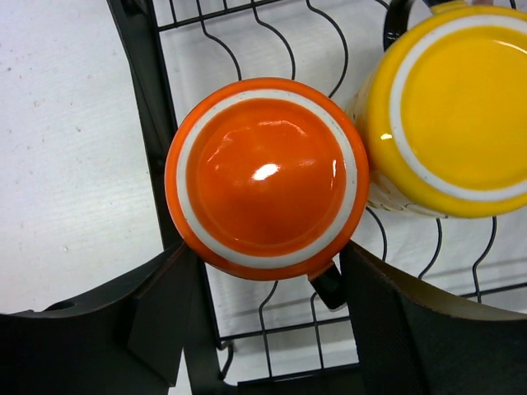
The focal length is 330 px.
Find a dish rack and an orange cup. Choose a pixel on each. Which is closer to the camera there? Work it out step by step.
Dish rack: pixel (191, 47), depth ≈ 24.0 cm
Orange cup: pixel (266, 172), depth ≈ 12.3 cm
Compare the depths: 12.3 < 24.0
Closer to the camera: orange cup
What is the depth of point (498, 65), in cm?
12.0
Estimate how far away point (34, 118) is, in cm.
25.0
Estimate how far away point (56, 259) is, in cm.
25.3
